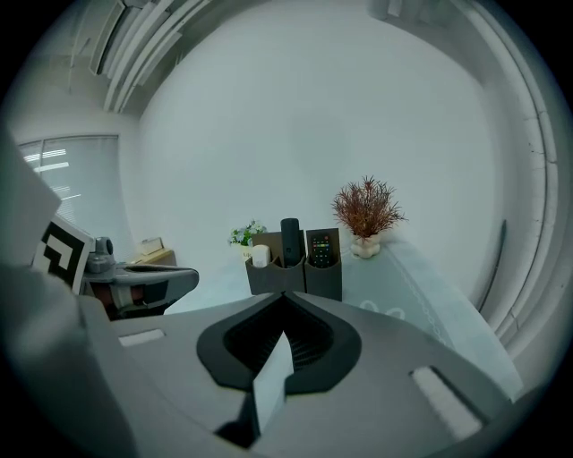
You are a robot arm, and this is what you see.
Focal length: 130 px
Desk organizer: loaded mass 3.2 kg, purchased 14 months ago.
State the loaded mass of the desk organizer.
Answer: 3.2 kg
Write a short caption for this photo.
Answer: Gripper facing a desk organizer and plants
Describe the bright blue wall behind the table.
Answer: The wall behind the table is a plain whitish-grey, not bright blue.
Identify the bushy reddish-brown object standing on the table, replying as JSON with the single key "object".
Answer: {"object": "potted plant"}
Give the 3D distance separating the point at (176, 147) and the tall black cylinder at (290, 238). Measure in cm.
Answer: 115.7 centimetres
